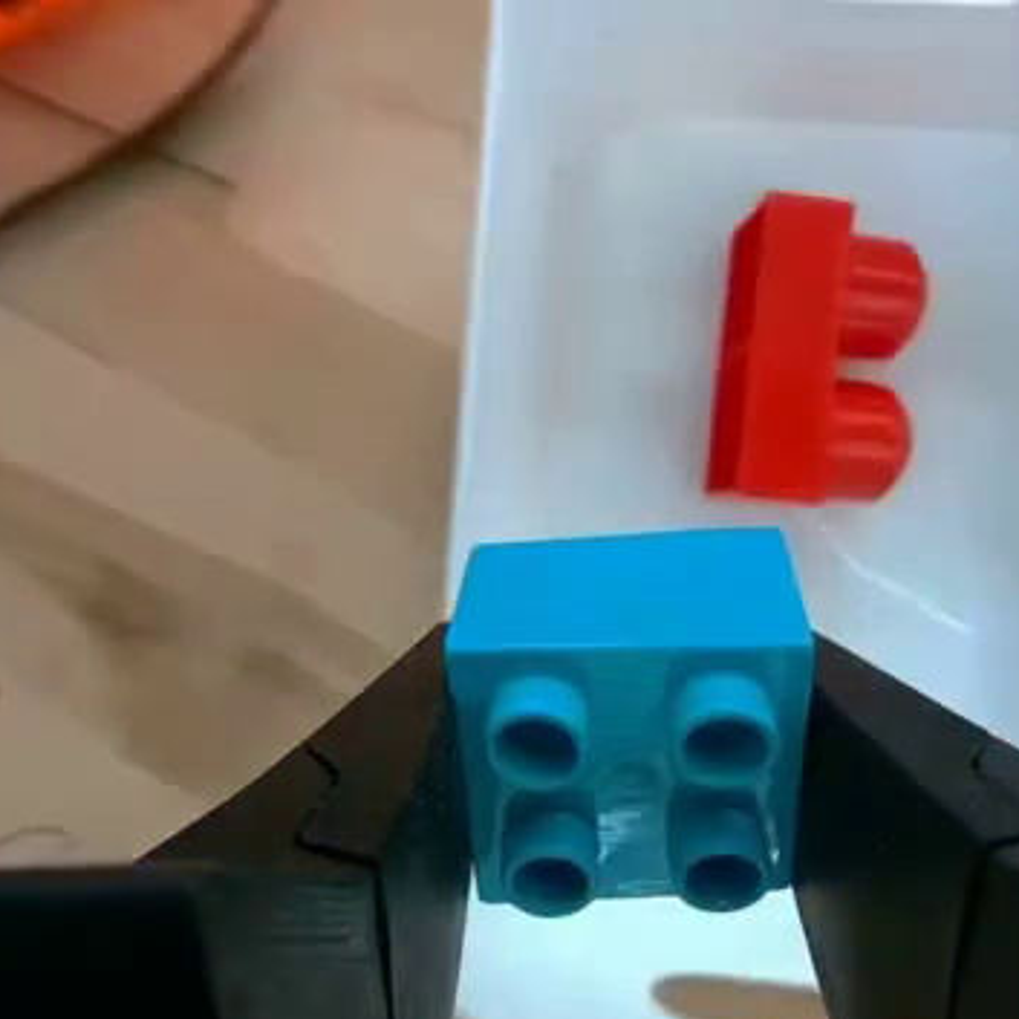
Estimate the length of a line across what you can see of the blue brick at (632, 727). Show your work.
Real span ≈ 3.5 cm
Edges: (626, 536), (638, 896)
Apparent span = √((638 - 626)² + (896 - 536)²) = 360 px
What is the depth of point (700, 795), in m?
0.09
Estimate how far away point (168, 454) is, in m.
0.24
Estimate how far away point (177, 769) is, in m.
0.24
